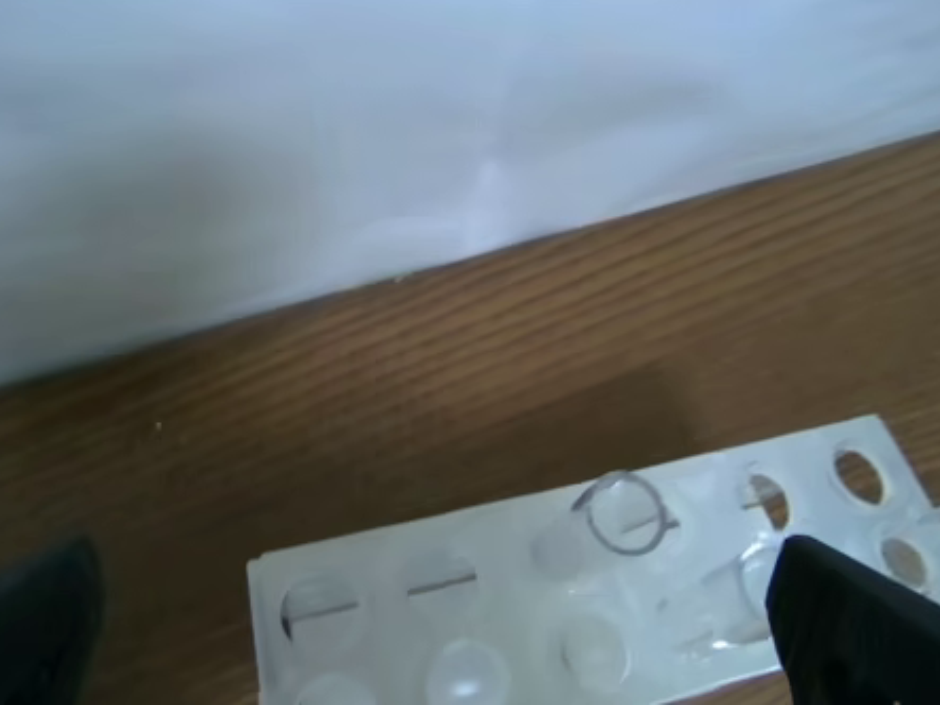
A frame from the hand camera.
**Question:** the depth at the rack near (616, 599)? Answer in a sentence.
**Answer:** The distance from the camera to the rack near (616, 599) is 6.6 in.

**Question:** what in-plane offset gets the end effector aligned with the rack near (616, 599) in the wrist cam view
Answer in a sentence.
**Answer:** Centering the claw on the rack near (616, 599) means moving it 1.7 in right and 2.3 in down.

